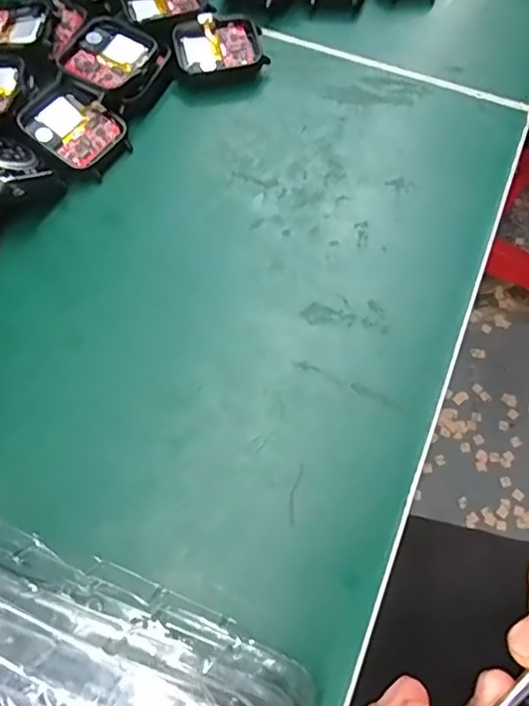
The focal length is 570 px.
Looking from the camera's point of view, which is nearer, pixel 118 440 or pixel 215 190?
pixel 118 440

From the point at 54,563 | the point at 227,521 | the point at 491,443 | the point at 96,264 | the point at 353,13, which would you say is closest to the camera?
the point at 54,563

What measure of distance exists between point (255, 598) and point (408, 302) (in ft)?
0.436

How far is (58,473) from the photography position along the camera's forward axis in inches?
8.55

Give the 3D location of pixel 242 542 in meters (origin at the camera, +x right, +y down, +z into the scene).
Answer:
(-0.008, 0.069, 0.206)

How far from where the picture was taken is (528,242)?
1114 mm

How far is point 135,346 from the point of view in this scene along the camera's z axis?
239mm

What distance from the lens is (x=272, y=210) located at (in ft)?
0.844

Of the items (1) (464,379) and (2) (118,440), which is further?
(1) (464,379)

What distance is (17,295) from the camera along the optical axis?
0.243 m

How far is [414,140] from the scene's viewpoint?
27.5 centimetres

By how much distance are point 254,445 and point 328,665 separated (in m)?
0.080

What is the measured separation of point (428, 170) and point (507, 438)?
78.5 centimetres

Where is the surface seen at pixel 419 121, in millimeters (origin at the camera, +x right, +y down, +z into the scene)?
(76, -114, 280)

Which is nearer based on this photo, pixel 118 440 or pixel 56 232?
pixel 118 440

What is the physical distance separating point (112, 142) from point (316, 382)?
0.151 meters

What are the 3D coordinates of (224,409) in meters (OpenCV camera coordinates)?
(-0.016, 0.023, 0.227)

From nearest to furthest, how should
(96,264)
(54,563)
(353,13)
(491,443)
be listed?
1. (54,563)
2. (96,264)
3. (353,13)
4. (491,443)

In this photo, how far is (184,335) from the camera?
9.42 inches

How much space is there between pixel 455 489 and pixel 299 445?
2.537 ft

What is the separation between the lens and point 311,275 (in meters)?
0.246

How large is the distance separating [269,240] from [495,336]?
870 millimetres

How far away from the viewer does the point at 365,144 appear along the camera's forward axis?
0.899ft
